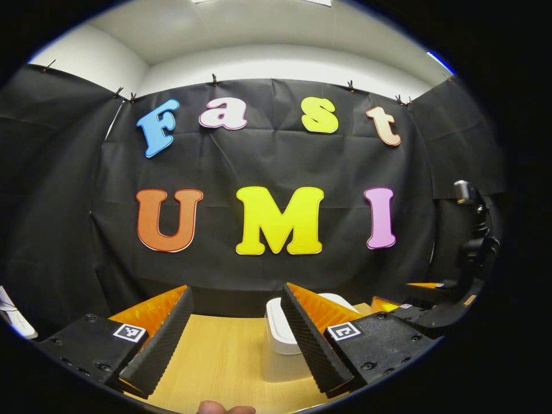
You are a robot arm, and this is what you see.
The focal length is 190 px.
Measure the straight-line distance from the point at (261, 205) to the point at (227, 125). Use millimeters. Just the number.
431
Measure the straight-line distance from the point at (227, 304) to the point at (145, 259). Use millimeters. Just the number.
384
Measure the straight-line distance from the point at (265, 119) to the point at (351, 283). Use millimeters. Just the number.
894
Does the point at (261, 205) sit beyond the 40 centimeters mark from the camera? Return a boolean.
True
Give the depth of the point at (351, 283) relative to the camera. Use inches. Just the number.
27.3
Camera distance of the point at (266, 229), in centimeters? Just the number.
66.7
